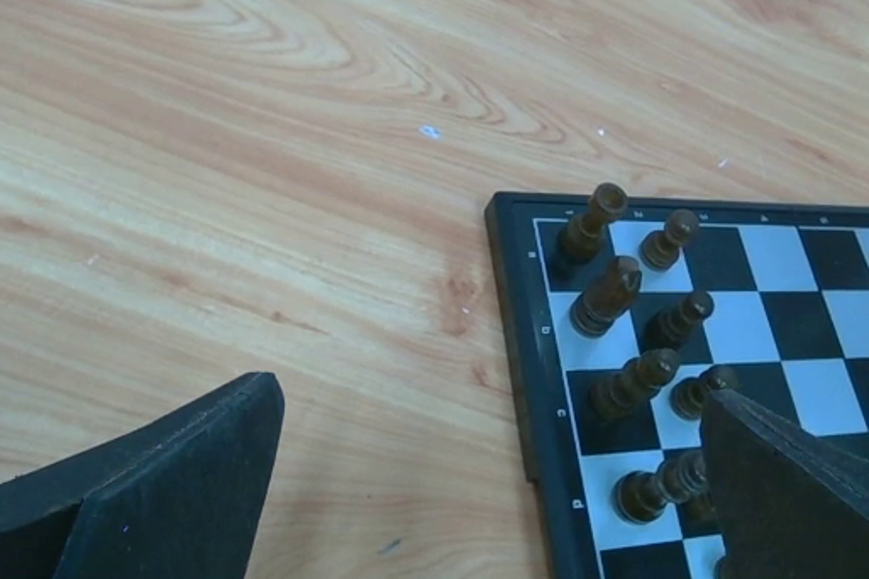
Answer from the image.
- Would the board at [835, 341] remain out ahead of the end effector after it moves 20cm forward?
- Nope.
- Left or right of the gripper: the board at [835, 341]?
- Right.
